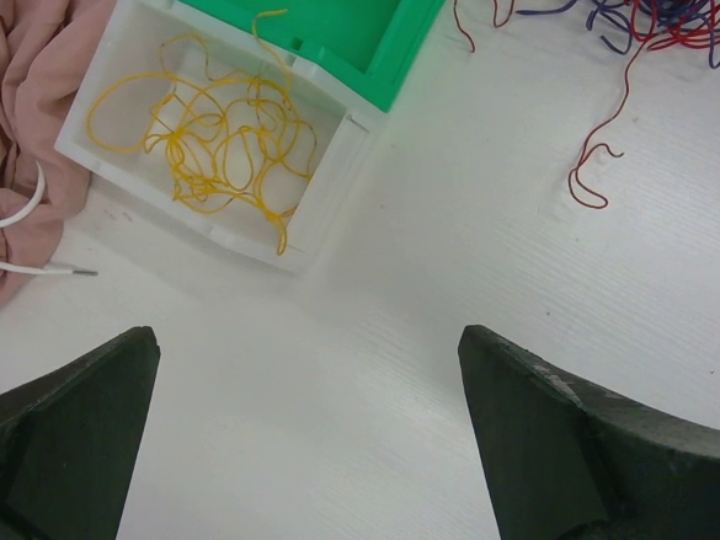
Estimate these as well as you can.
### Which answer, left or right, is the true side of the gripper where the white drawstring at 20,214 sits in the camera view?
left

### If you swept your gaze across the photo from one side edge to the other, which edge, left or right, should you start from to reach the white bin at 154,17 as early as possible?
left

